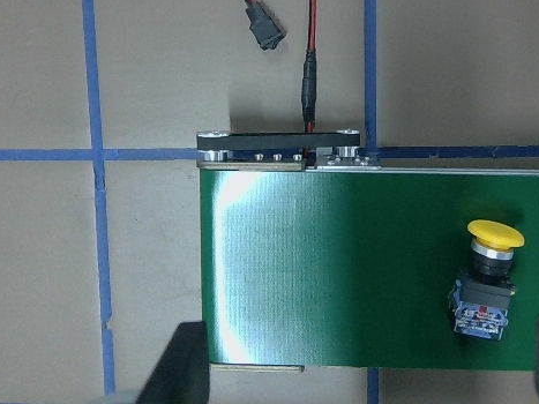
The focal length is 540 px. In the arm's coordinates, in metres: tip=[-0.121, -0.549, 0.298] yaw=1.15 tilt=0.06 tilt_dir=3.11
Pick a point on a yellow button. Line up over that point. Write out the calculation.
Yellow button: pixel (495, 234)
Where the gripper would land: (352, 198)
Offset right in the picture ≈ 0.098 m
Offset up in the picture ≈ -0.024 m
Picture right, in the arm's axes = (cos(yaw), sin(yaw)) = (cos(1.15), sin(1.15)) = (0.408, 0.913)
Picture up, in the arm's axes = (-sin(yaw), cos(yaw)) = (-0.913, 0.408)
Move = offset right * picture right + offset up * picture up = 0.098 * (0.408, 0.913) + (-0.024) * (-0.913, 0.408) = (0.062, 0.080) m
Goal = tip + move = (-0.121, -0.549) + (0.062, 0.080) = (-0.059, -0.469) m
Distance to move = sqrt(0.062^2 + 0.080^2) = 0.101 m
Lined up before moving (within 0.02 m)? 0.101 >= 0.02, so no
